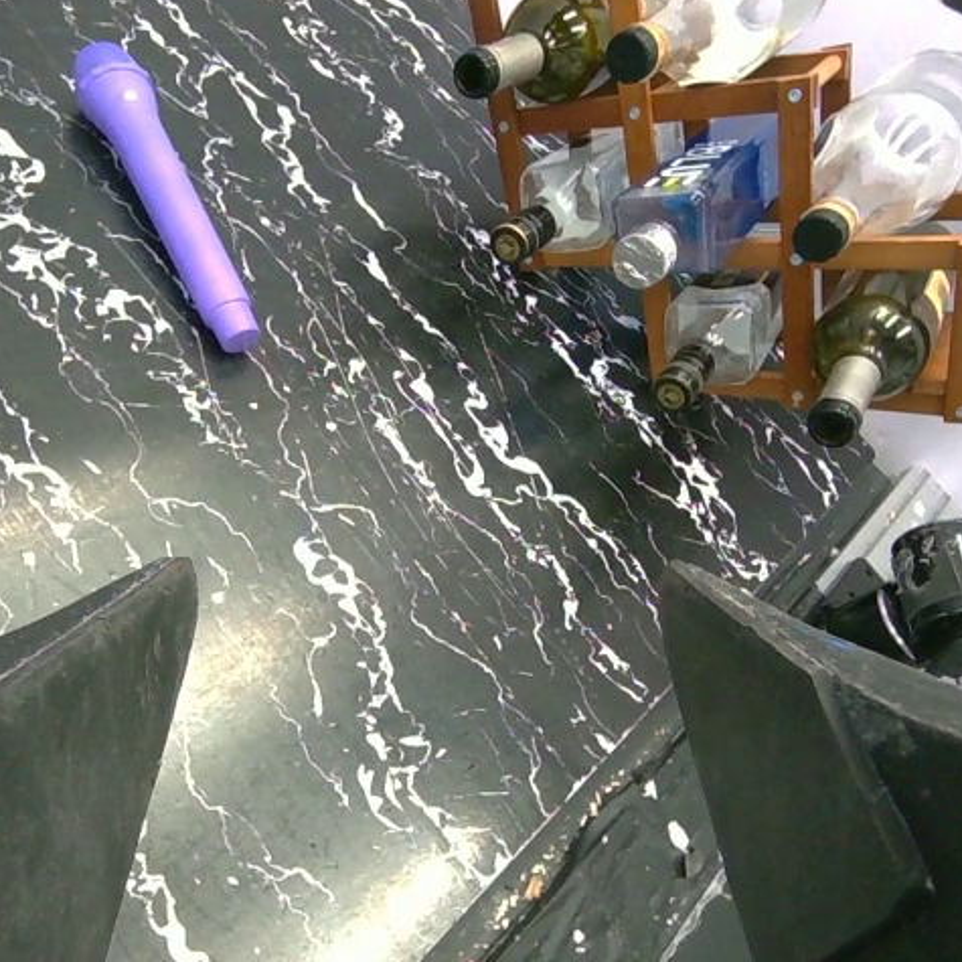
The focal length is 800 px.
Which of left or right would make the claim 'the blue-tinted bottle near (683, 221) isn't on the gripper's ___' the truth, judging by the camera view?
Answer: left
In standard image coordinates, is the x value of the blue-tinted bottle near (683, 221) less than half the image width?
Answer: no
